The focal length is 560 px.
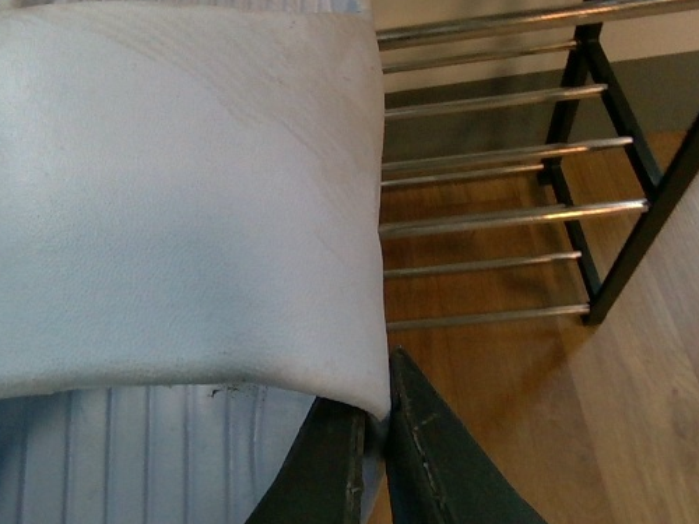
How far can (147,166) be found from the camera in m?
0.08

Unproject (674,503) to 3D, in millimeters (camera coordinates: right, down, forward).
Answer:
(271, 201, 479)

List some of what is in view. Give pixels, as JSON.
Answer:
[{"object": "shoe rack", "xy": [510, 151]}]

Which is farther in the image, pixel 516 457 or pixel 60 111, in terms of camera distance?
pixel 516 457

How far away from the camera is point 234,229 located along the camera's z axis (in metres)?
0.08

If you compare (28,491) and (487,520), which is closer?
(487,520)

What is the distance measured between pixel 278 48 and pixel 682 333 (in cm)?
57.0

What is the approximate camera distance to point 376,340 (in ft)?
0.28

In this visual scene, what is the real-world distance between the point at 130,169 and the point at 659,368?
56.7cm

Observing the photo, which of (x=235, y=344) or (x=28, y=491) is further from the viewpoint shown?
(x=28, y=491)

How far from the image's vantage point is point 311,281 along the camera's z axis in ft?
0.26

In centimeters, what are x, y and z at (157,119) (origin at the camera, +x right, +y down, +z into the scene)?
(-3.1, -2.3, 8.6)

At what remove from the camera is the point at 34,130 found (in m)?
0.09

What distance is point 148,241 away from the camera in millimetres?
77

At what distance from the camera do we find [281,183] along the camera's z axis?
86 millimetres

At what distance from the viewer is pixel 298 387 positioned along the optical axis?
0.247 ft

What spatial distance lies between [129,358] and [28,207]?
3.0 cm

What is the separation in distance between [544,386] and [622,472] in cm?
9.4
